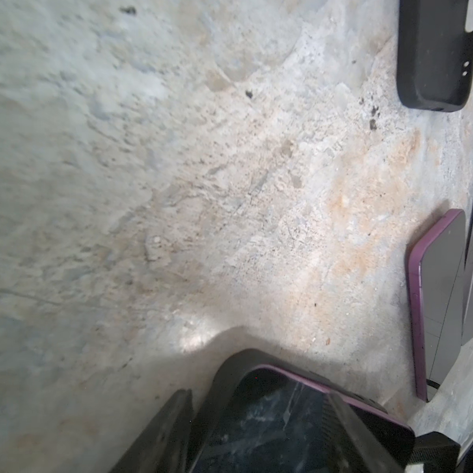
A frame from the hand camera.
From the camera's view, which way would the purple-edged phone at column 435, row 260 have to be slid to move it toward the gripper, right or left?
Answer:
left
To look directly at the purple-edged phone at column 435, row 260, should a person sharing the camera's viewpoint turn left or right?
Answer:
right
